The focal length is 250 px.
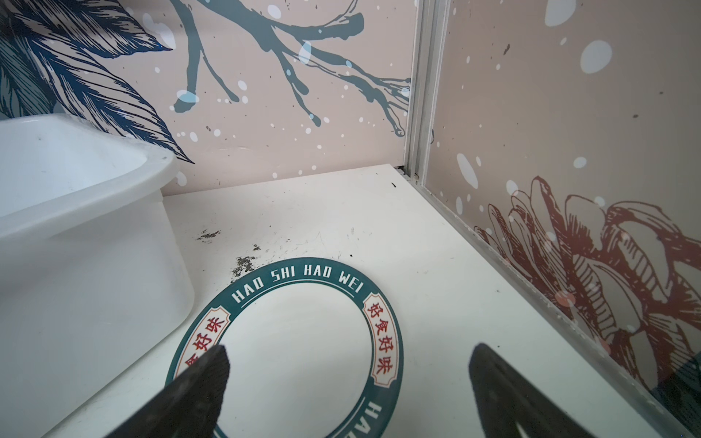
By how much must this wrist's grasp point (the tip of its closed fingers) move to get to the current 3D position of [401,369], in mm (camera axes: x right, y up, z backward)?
(39, -57, -89)

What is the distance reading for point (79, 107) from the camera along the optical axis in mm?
369

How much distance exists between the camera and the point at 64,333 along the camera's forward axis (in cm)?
15.5

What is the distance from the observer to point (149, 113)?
393mm

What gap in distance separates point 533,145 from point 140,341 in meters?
0.422

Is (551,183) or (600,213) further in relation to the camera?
(551,183)

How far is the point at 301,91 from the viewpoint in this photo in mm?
432

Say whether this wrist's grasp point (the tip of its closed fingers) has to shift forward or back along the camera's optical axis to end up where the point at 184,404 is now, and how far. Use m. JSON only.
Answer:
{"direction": "back", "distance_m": 0.024}

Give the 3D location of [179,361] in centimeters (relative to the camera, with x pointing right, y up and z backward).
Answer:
(-13.1, -10.6, -19.0)

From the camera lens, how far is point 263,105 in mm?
429

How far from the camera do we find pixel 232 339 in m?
0.219

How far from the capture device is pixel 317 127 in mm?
468

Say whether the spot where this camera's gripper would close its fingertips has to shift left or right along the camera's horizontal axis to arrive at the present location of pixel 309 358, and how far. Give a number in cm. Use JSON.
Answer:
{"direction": "left", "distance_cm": 3.2}

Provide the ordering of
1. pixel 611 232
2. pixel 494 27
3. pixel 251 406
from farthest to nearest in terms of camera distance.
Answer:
pixel 494 27 > pixel 611 232 > pixel 251 406

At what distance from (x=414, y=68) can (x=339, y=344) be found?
0.444 meters

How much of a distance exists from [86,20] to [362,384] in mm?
533

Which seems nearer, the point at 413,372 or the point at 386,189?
the point at 413,372

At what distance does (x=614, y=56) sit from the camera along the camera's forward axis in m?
0.198

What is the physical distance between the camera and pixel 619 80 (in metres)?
0.198

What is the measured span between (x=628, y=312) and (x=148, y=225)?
0.402m

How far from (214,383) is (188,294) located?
0.593ft

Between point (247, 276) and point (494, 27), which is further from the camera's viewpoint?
point (494, 27)

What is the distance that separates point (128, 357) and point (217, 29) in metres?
0.404

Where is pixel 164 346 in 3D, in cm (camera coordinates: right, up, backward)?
(-16.2, -10.8, -21.6)

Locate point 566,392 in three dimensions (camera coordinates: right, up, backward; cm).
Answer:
(16.1, -12.3, -18.2)

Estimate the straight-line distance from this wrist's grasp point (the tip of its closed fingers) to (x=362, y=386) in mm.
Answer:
120

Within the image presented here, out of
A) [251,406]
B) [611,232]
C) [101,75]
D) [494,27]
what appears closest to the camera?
[251,406]
